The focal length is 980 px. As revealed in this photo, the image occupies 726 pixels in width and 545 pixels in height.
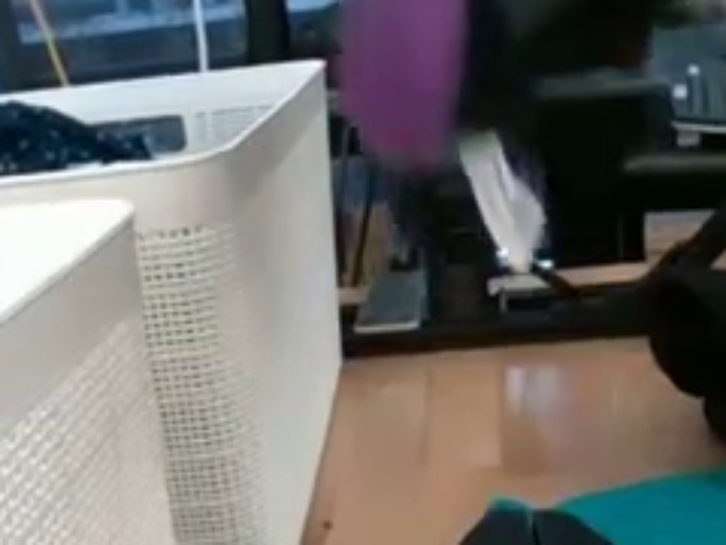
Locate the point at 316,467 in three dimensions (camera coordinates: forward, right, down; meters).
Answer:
(0.592, -0.028, 0.120)

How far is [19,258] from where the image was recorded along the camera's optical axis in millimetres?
312

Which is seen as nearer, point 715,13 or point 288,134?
point 715,13

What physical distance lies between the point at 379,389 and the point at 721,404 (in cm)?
25.8

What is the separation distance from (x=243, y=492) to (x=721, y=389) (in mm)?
280

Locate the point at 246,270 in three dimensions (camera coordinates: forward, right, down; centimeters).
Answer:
(41.6, -4.8, 0.0)

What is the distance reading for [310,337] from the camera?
0.578 meters

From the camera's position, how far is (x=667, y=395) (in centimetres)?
64.8

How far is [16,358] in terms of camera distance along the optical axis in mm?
214

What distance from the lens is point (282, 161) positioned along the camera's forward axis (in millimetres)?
502

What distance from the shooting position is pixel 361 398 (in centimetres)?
70.4

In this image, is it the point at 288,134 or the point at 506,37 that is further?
the point at 288,134

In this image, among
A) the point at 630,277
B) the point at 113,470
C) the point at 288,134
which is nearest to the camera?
the point at 113,470

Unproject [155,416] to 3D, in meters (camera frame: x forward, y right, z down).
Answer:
(0.308, -0.065, 0.045)

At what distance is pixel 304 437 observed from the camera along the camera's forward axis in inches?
21.86

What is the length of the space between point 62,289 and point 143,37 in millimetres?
3104

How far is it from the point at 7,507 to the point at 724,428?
0.436 m

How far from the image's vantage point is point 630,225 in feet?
3.509

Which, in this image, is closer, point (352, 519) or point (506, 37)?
point (506, 37)

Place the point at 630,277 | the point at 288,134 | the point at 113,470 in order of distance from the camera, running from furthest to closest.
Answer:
the point at 630,277
the point at 288,134
the point at 113,470

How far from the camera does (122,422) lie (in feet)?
0.919

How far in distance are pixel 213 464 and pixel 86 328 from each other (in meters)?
0.171

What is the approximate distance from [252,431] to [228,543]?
0.051m
